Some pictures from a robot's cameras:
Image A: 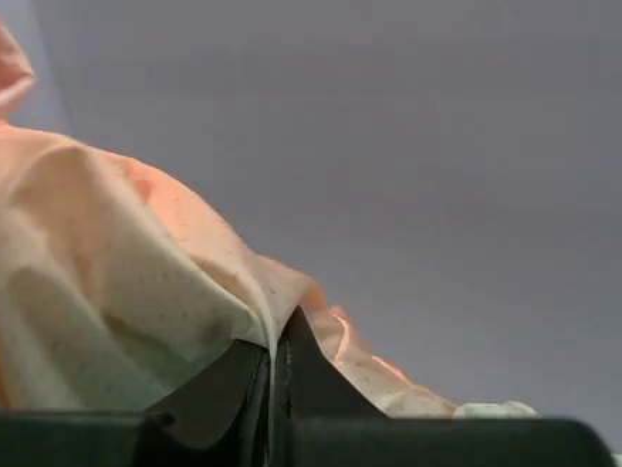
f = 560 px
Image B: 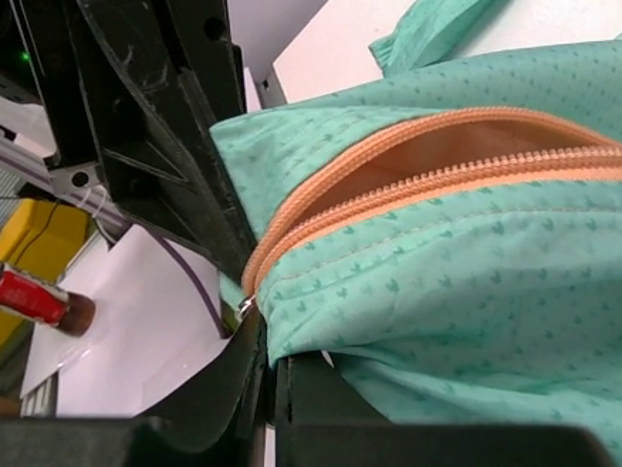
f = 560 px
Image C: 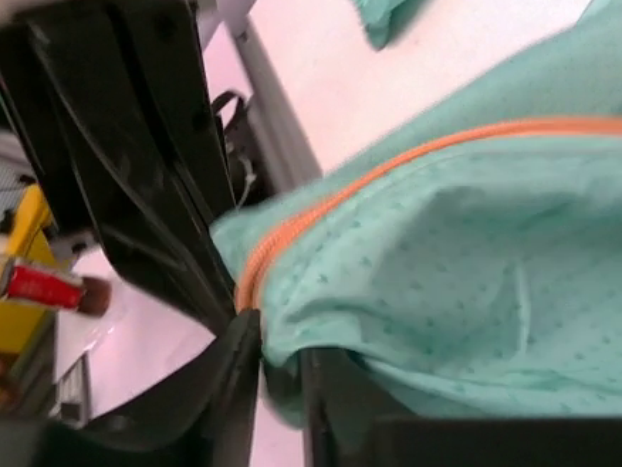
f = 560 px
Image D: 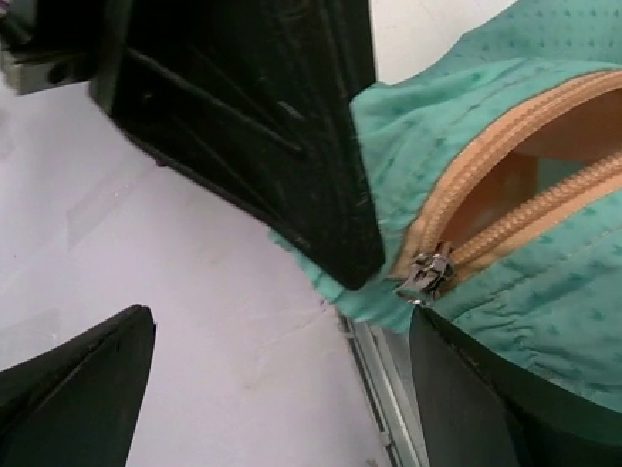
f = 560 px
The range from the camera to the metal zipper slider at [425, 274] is 13.1 centimetres.
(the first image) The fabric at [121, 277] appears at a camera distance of 13.4 centimetres.
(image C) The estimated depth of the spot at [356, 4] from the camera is 51.8 centimetres.
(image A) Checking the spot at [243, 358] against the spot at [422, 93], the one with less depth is the spot at [243, 358].
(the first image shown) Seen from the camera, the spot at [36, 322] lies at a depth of 13.9 centimetres.
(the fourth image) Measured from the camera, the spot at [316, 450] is 33.4 centimetres away.
